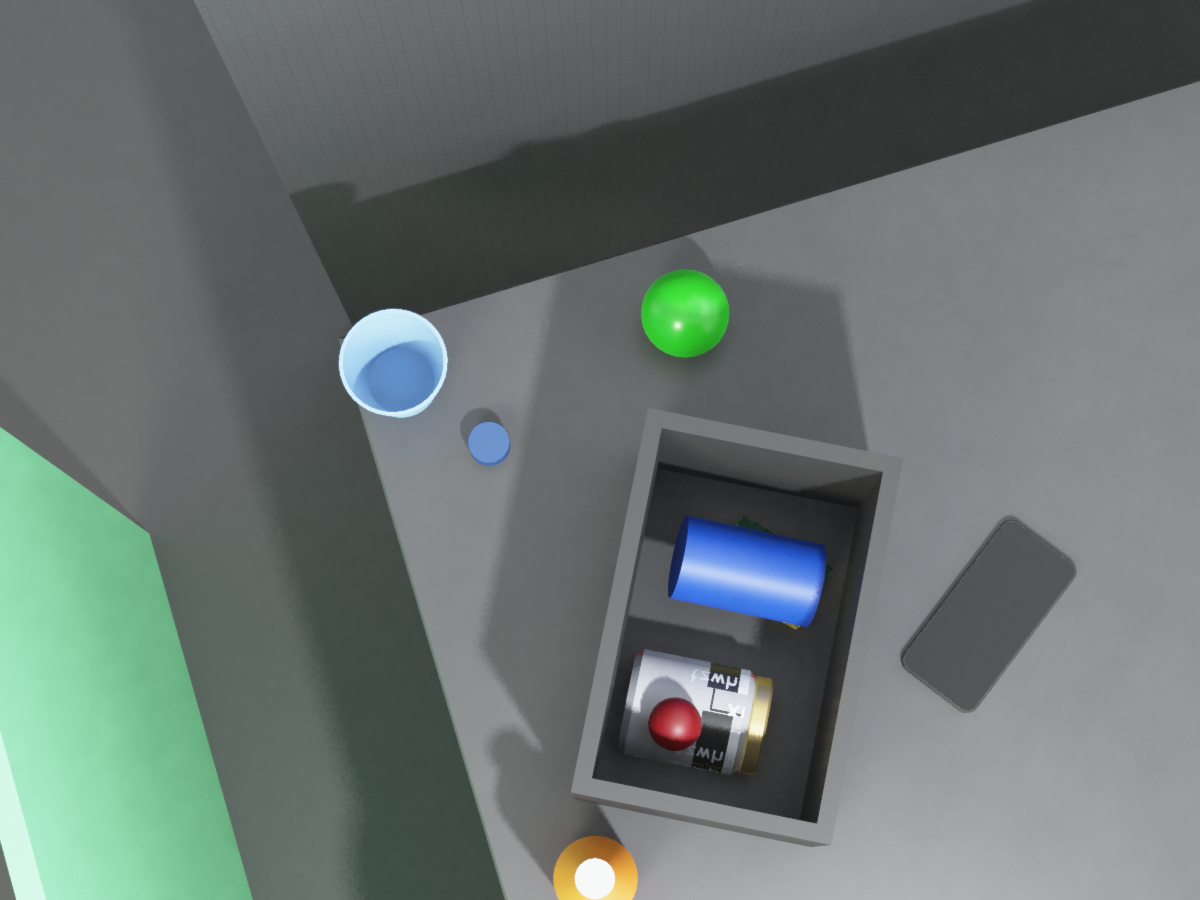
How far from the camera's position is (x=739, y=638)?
2294 millimetres

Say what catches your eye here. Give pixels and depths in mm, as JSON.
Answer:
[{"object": "jar", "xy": [717, 703], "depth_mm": 2200}, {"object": "cylinder", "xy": [489, 443], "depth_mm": 2302}]

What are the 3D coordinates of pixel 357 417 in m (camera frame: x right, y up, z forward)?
(-0.274, 0.037, 3.089)

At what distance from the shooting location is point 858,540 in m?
2.22

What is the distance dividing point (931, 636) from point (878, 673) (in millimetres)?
54

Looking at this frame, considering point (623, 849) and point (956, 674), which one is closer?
point (623, 849)

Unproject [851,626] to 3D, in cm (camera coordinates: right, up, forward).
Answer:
(19.4, -13.6, 210.6)

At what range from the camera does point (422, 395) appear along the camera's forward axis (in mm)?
2326

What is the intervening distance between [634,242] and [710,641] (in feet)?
2.83

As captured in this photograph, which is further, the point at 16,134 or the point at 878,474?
the point at 16,134

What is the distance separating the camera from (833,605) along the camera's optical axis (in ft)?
7.54

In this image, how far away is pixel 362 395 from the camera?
89.71 inches

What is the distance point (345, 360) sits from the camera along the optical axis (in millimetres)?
2252

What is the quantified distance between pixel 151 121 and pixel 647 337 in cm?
101.9

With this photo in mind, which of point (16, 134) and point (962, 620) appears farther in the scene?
point (16, 134)

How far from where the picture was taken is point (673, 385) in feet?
7.64

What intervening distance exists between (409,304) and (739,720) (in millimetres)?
966

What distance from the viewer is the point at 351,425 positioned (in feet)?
10.13
